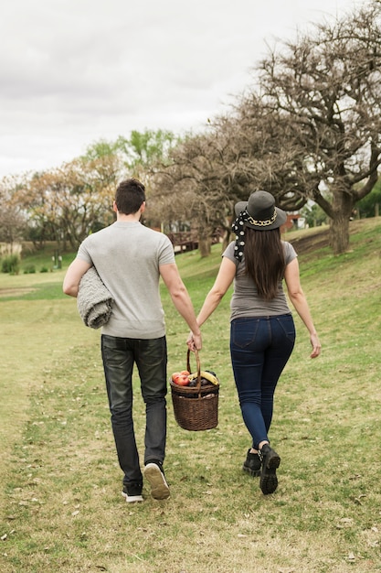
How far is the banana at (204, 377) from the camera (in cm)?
478.9
